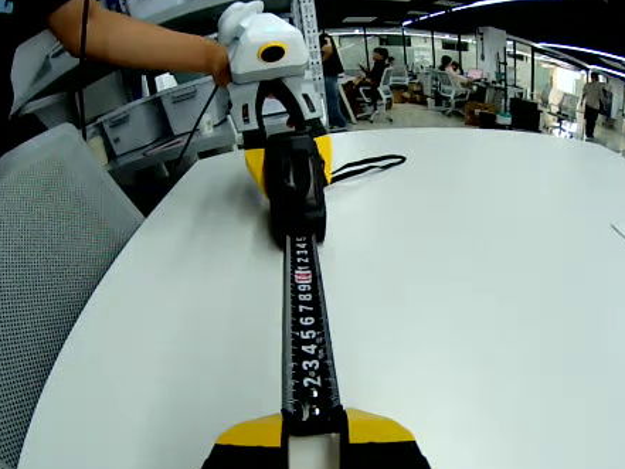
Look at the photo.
### Estimate the distance from the camera to pixel (226, 224).
306 mm.

### How far back from the lens is the case @ (295, 177)?
232 mm.

### Find the real distance, not the image one, between the blade @ (303, 326) and the case @ (295, 177).
121 mm.

### I need to know if the blade @ (303, 326) is closer than 300 mm to the camera.
Yes.

### Where along the depth axis is pixel (366, 371), counting from the camera?
140 mm.

### How far away does pixel (475, 99) sit from the point where this was shot?
3939 mm.

### In this photo, does pixel (448, 34) lie less than 2300 mm from the point the shot was taken from?
No.

### Compare the depth of pixel (366, 132) and pixel (430, 179); which is closer to the camera?
Pixel (430, 179).

